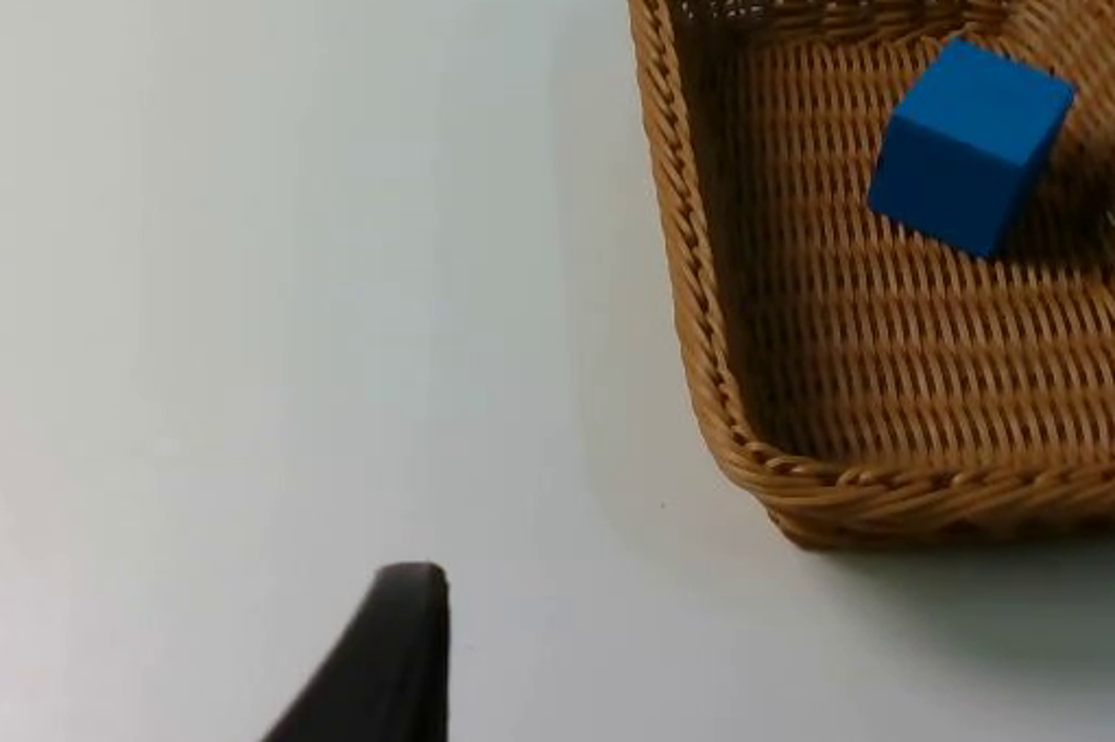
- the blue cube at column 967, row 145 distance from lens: 47.3 cm.
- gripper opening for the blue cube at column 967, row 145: 5.4 cm.
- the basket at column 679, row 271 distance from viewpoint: 43.9 cm.
